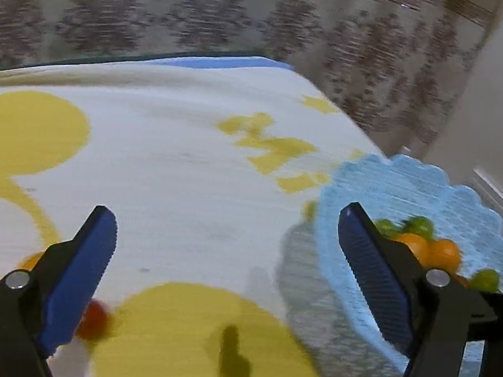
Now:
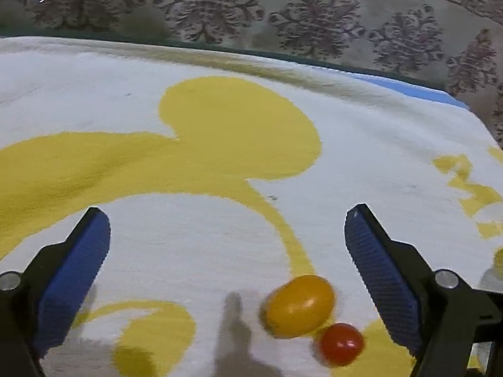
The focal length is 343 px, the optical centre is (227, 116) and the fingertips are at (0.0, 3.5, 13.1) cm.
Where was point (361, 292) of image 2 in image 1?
[112, 268]
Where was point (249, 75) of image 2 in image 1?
[34, 86]
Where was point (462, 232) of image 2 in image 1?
[255, 191]
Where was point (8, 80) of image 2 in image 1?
out of view
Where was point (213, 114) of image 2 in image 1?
out of view
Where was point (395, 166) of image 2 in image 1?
[168, 139]
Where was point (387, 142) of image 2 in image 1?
[167, 117]
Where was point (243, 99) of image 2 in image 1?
[23, 108]
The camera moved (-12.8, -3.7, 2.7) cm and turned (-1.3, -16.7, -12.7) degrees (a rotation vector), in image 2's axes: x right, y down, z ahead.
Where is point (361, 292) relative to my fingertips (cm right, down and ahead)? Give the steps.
Match in image 1: (112, 268)
Lens distortion: too large to triangulate
Depth by eye ≈ 20.7 cm
Right of the camera ≈ 9.6 cm
Down from the camera ≈ 12.6 cm
From the fingertips = (right, down, depth) - fingertips = (9.6, 12.6, 20.7) - (0.0, 3.5, 13.1) = (9.6, 9.1, 7.6) cm
Would the fingertips close on that exact spot? no
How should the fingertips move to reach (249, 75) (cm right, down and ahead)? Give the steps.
Match in image 1: (34, 86)
Lens distortion: too large to triangulate
Depth by eye ≈ 37.8 cm
Right of the camera = (x - centre x) · depth / focal length = (249 - 227) · 37.8 / 343 = 2.4 cm
Down from the camera = (y - centre y) · depth / focal length = (75 - 116) · 37.8 / 343 = -4.5 cm
From the fingertips = (right, down, depth) - fingertips = (2.4, -4.5, 37.8) - (0.0, 3.5, 13.1) = (2.4, -8.0, 24.7) cm
Would the fingertips close on that exact spot? no
